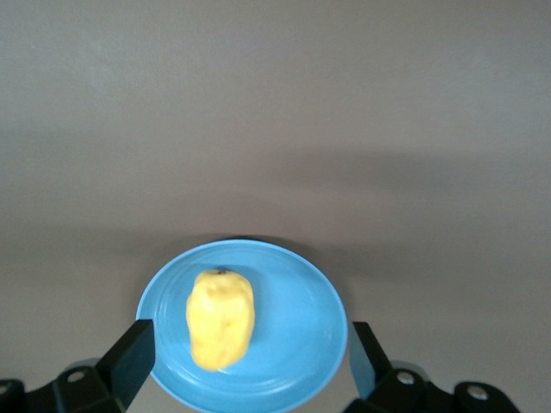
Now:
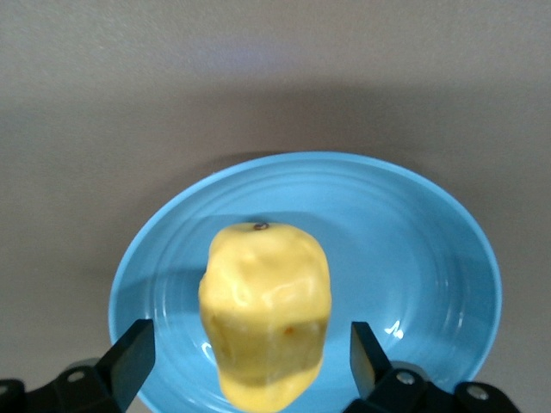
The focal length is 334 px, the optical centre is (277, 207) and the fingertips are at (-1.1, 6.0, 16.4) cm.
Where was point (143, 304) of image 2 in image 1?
[154, 308]
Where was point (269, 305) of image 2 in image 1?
[220, 311]
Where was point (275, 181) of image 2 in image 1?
[232, 249]
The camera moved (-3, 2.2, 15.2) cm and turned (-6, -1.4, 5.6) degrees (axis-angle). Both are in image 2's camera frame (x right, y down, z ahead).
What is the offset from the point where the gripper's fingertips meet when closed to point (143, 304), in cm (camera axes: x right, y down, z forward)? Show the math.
Same point in image 1: (154, 308)
Lens distortion: small
Corrected for the turn = (154, 308) rotated by (6, 1.4, -5.6) degrees = (175, 281)
Parallax in x = 175 − 143 = 32 px
Pixels from centre = 175 − 277 = -102 px
Depth = (focal length × move right − pixels from centre × move ahead) / parallax = (334 × (-3) − (-102) × 15.2) / 32 = (-1002 − (-1550.4)) / 32 = 548.4 / 32 = 17.1 cm
Right of the camera = (x − centre x) × depth / focal length = (143 − 277) × 17.1 / 334 = -6.9 cm
Down from the camera = (y − centre y) × depth / focal length = (304 − 207) × 17.1 / 334 = 5.0 cm
Offset = (right, down, depth) − fingertips = (-6.9, 5.0, 17.1) − (-1.1, 6.0, 16.4) = (-5.8, -1.0, 0.7) cm
Would the fingertips close on that exact spot? no
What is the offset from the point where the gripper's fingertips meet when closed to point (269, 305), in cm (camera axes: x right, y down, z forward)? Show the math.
Same point in image 1: (220, 311)
Lens distortion: small
Corrected for the turn = (220, 311) rotated by (6, 1.4, -5.6) degrees = (238, 278)
Parallax in x = 238 − 269 = -31 px
Pixels from centre = 238 − 277 = -39 px
Depth = (focal length × move right − pixels from centre × move ahead) / parallax = (334 × (-3) − (-39) × 15.2) / (-31) = (-1002 − (-592.8)) / (-31) = -409.2 / (-31) = 13.2 cm
Right of the camera = (x − centre x) × depth / focal length = (269 − 277) × 13.2 / 334 = -0.3 cm
Down from the camera = (y − centre y) × depth / focal length = (305 − 207) × 13.2 / 334 = 3.9 cm
Offset = (right, down, depth) − fingertips = (-0.3, 3.9, 13.2) − (-1.1, 6.0, 16.4) = (0.8, -2.1, -3.2) cm
Would the fingertips close on that exact spot? no
